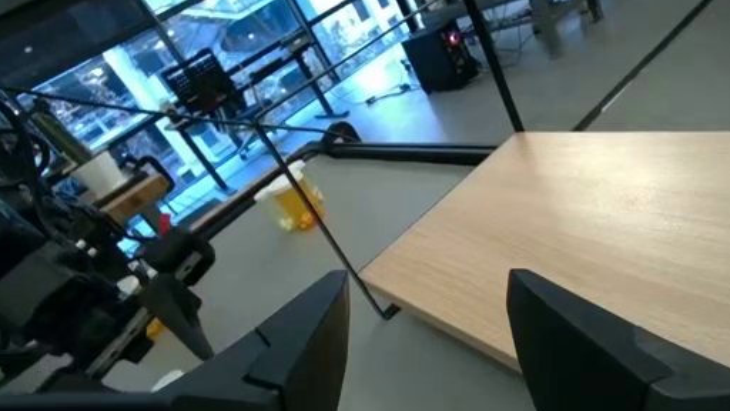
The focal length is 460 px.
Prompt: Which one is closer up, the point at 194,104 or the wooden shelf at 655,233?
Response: The wooden shelf at 655,233, it seems.

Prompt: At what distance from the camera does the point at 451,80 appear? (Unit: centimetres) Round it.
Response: That's 315 centimetres.

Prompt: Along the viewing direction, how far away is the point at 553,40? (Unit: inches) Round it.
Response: Estimated at 114 inches.

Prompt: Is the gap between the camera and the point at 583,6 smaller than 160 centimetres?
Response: no

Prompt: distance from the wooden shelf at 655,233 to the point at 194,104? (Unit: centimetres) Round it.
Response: Estimated: 319 centimetres.

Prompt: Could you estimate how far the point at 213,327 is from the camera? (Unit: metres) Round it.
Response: I'd say 0.42 metres.

